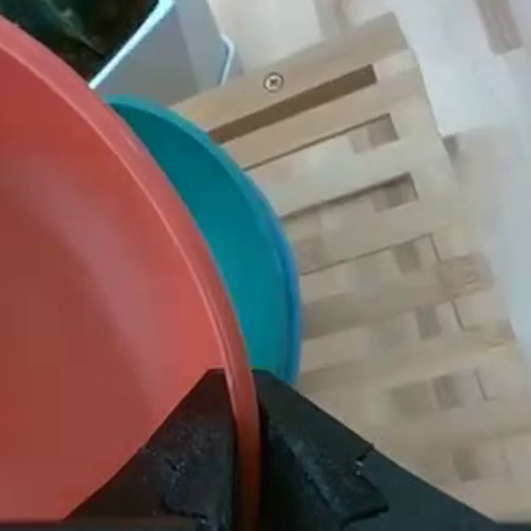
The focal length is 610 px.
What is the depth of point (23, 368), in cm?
12.9
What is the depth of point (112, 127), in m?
0.09
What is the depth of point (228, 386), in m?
0.09
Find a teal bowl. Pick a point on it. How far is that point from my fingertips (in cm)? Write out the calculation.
Where the fingertips would meet: pixel (241, 395), depth ≈ 11.0 cm
Teal bowl: pixel (219, 191), depth ≈ 19.1 cm
Forward = object depth − fingertip depth = 19.1 − 11.0 = 8.1 cm
Right of the fingertips ≈ 0.1 cm
Down from the fingertips ≈ -5.0 cm
Total distance = √(forward² + right² + down²) = √(8.1² + 0.1² + (-5.0)²) = 9.5 cm
